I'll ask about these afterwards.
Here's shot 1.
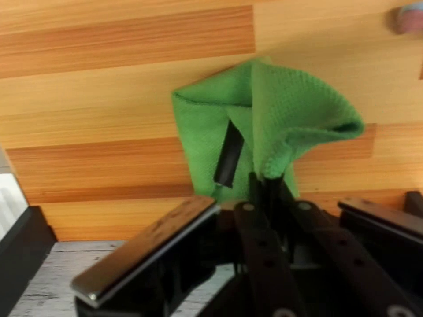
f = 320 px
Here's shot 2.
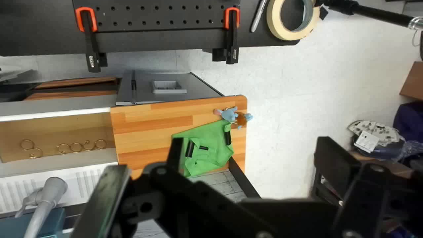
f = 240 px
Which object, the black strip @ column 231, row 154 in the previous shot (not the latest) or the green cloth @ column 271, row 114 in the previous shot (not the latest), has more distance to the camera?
I think the black strip.

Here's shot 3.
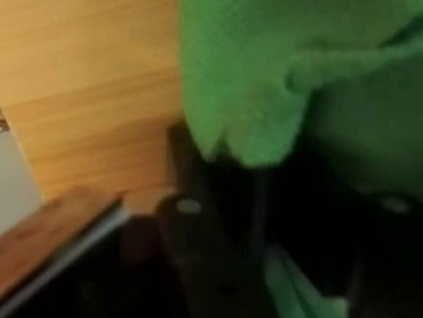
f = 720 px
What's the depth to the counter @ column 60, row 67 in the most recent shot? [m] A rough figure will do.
The camera is 0.17 m from the counter @ column 60, row 67 in the most recent shot.

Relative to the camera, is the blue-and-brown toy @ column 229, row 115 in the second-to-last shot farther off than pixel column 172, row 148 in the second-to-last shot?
yep

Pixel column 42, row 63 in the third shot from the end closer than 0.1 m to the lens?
nope

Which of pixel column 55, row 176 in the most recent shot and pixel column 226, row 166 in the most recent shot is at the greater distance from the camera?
Pixel column 55, row 176 in the most recent shot is the farther one.

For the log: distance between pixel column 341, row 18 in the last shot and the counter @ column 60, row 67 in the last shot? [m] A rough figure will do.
Roughly 0.07 m in a straight line.

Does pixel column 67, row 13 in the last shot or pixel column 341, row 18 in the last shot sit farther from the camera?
Pixel column 67, row 13 in the last shot is farther.

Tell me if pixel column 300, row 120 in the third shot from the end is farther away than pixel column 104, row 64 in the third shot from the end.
nope

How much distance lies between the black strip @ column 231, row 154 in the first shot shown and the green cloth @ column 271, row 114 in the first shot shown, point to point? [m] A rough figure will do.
Roughly 0.08 m.

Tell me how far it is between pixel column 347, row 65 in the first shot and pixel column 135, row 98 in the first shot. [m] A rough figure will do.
That's roughly 0.16 m.

